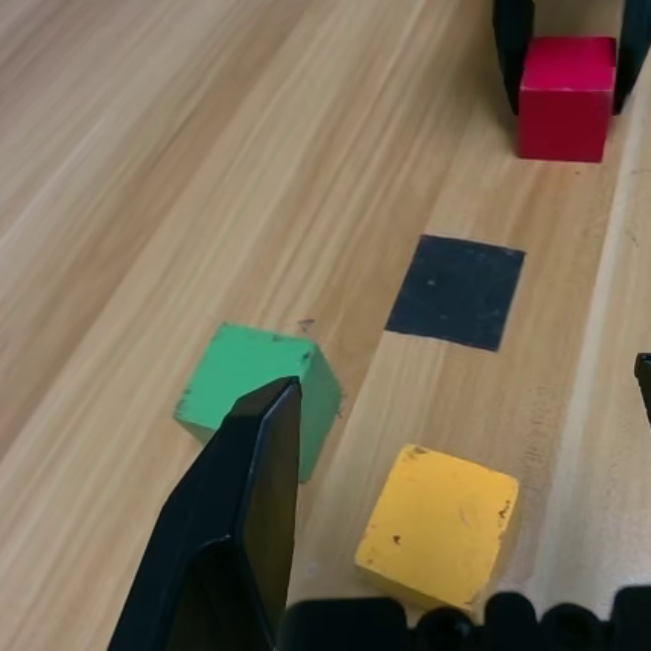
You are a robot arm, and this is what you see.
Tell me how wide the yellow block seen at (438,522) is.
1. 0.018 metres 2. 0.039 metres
2
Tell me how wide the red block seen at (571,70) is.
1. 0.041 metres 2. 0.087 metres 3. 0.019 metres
1
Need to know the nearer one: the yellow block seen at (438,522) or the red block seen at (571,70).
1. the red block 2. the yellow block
2
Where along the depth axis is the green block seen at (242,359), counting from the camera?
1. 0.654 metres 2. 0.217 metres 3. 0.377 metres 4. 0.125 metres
2
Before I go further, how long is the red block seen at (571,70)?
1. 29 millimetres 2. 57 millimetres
2
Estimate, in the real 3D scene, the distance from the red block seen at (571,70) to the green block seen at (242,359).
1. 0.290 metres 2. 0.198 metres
2
